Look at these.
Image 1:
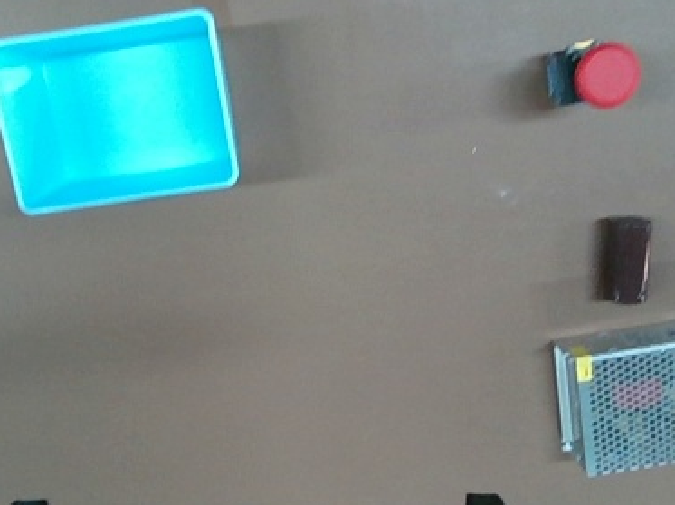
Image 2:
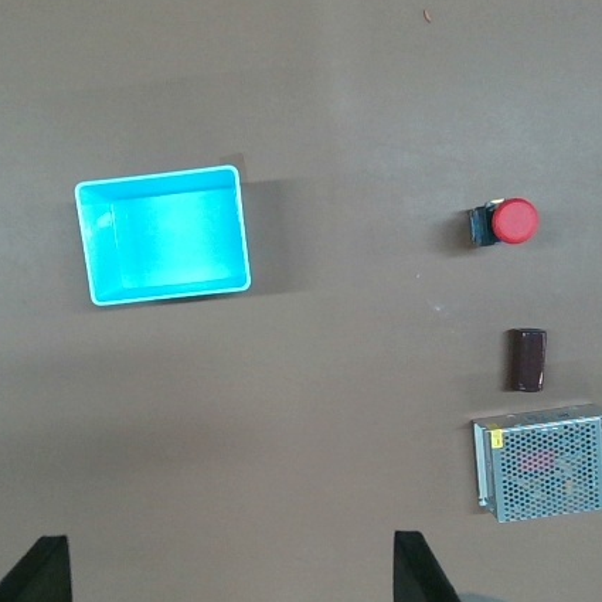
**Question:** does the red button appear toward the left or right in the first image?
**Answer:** Right

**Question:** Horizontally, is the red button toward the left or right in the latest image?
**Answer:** Right

